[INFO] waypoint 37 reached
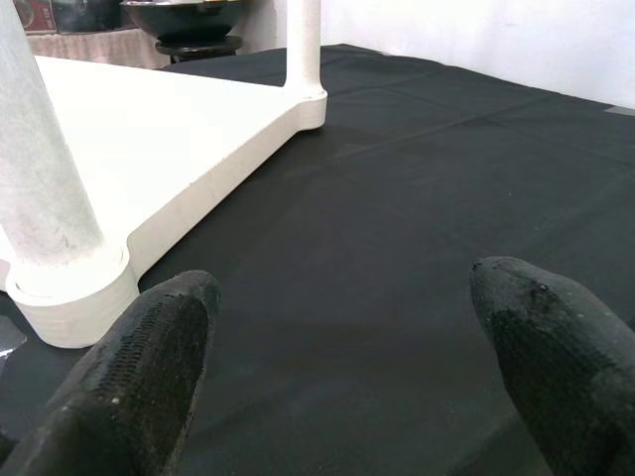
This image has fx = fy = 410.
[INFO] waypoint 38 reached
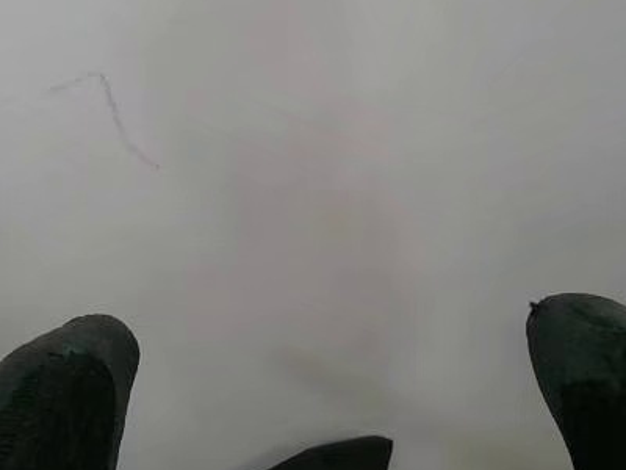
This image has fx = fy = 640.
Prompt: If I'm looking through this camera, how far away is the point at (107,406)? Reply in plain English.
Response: That's 8.4 cm.

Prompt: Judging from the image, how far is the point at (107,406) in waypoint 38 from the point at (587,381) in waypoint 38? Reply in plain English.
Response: The distance is about 6.3 cm.

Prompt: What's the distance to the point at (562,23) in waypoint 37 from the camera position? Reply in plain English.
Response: Roughly 60.9 cm.

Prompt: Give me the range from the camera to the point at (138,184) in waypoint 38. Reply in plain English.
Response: 28.6 cm or so.

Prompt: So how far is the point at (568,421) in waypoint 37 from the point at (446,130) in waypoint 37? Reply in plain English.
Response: ~46.1 cm

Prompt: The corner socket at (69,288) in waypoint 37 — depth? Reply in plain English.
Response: Around 19.3 cm.

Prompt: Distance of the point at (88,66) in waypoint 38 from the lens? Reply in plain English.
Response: Roughly 25.8 cm from the viewpoint.

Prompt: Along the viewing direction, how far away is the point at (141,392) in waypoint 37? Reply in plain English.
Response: 6.3 cm from the camera.

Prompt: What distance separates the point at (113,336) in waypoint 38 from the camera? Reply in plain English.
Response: 9.2 cm.

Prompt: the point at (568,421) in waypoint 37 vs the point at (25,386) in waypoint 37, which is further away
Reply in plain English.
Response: Probably the point at (25,386) in waypoint 37.

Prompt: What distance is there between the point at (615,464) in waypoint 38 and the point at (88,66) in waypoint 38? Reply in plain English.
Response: The distance is about 24.0 cm.

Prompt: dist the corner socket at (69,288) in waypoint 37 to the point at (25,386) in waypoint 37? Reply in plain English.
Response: Roughly 4.8 cm in a straight line.

